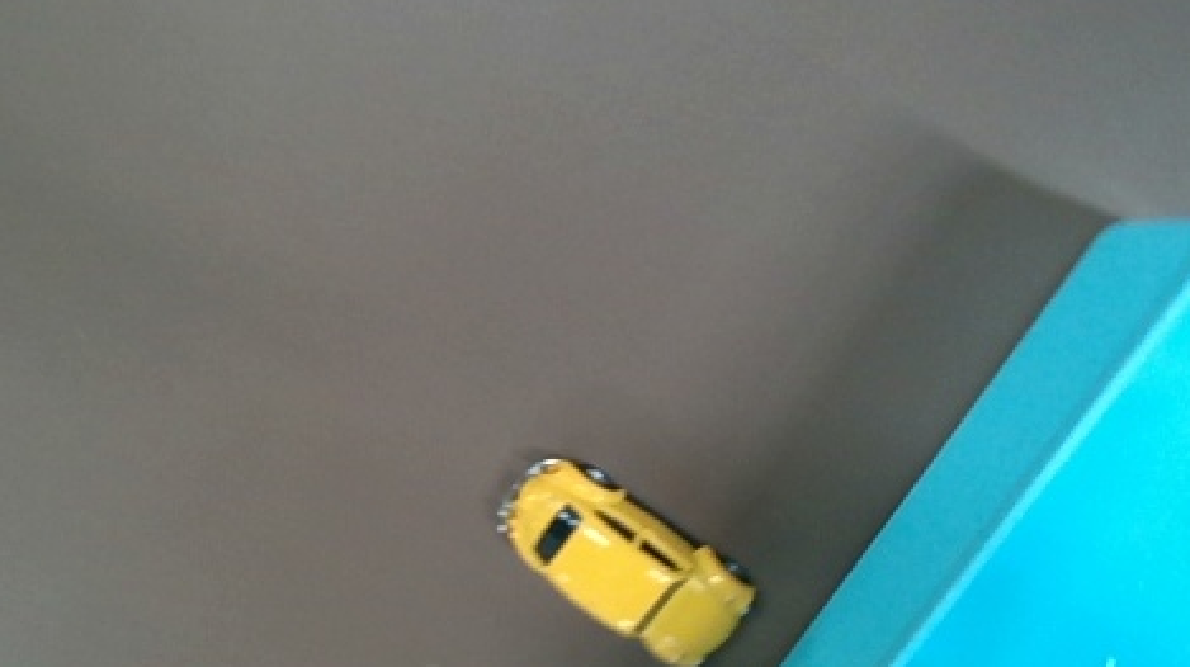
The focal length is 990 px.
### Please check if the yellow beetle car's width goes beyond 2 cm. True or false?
True.

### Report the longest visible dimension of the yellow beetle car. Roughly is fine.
11 cm.

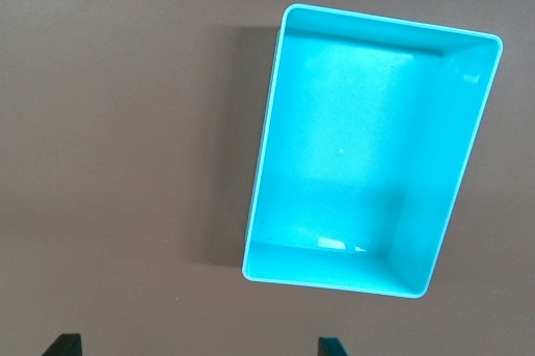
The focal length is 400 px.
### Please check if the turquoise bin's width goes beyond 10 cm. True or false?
True.

